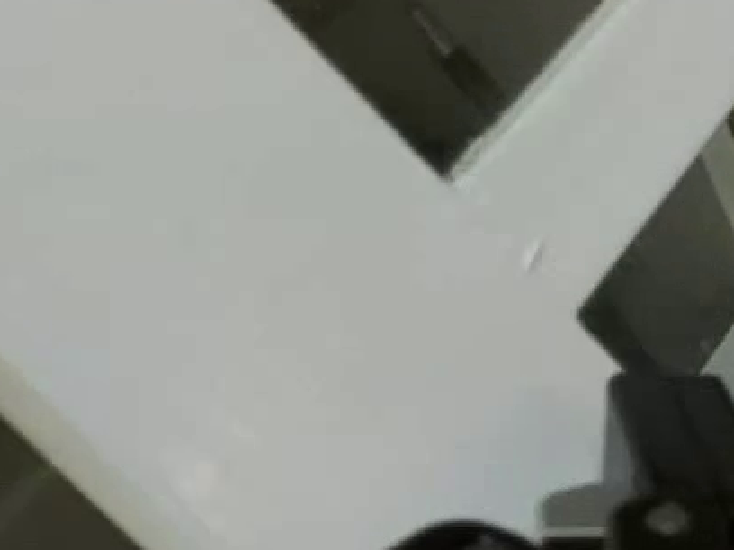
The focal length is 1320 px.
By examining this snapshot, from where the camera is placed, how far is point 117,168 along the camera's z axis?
0.162 m

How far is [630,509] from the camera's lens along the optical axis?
0.128m

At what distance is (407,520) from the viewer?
0.166 metres

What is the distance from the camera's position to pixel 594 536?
0.438 feet
